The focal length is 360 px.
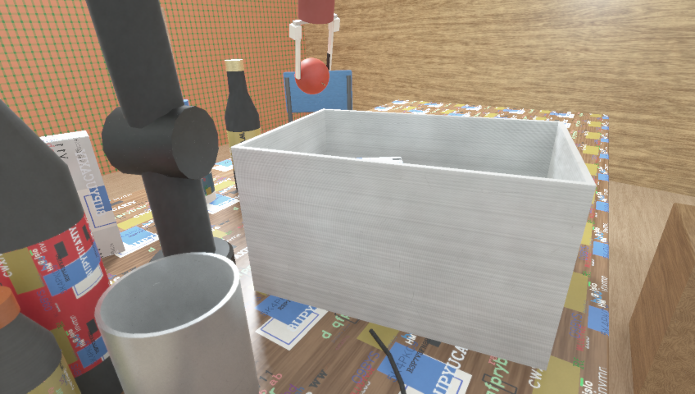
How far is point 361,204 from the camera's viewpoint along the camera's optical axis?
0.318 metres

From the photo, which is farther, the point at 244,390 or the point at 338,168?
the point at 338,168

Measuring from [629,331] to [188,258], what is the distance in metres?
1.677

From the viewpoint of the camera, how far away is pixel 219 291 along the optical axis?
29.6 centimetres

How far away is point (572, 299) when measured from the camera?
1.283ft

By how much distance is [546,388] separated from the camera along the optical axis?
0.967ft

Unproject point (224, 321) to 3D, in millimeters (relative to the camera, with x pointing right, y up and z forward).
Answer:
(-79, -80, 233)

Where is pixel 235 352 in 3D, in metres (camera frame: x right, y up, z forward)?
(-0.077, -0.106, 0.250)

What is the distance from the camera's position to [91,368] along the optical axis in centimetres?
27.6

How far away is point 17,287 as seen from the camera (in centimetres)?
23.1

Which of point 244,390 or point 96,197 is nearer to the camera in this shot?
point 244,390

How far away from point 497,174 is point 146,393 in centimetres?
27.4

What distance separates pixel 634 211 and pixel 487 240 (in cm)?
259.2

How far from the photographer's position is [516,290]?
11.50 inches

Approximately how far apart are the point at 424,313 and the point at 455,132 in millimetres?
230

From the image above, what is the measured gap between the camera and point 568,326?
356 mm

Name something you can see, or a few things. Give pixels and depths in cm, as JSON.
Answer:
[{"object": "mug", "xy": [187, 348], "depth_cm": 21.8}]
